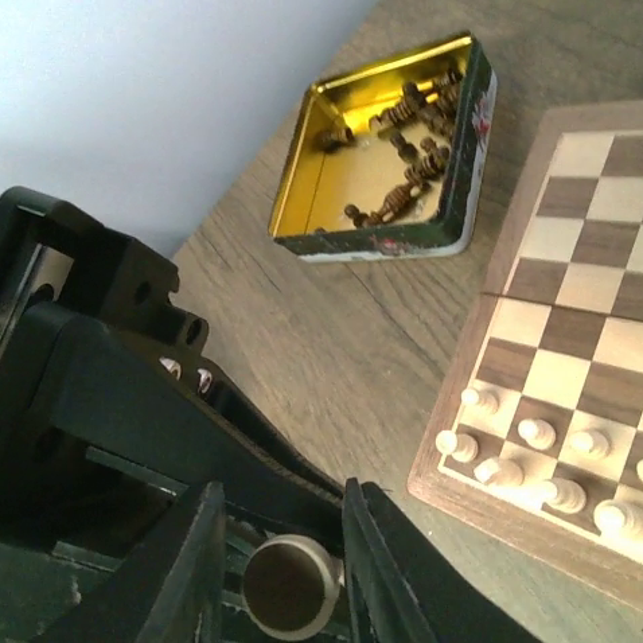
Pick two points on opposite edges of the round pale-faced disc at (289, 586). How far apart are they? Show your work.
True span ≈ 1.7 cm
Endpoints: (245, 569), (333, 604)
Span in pixels = √((333 - 245)² + (604 - 569)²) = 95 px
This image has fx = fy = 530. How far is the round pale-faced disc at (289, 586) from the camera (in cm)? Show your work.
Distance from the camera = focal length · true span / span in pixels = 530 · 1.7 / 95 = 9.5 cm
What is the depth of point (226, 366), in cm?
54.0
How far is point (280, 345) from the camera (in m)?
0.500
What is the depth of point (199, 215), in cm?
72.9
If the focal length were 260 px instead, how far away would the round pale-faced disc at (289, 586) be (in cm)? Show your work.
Distance from the camera = focal length · true span / span in pixels = 260 · 1.7 / 95 = 4.7 cm
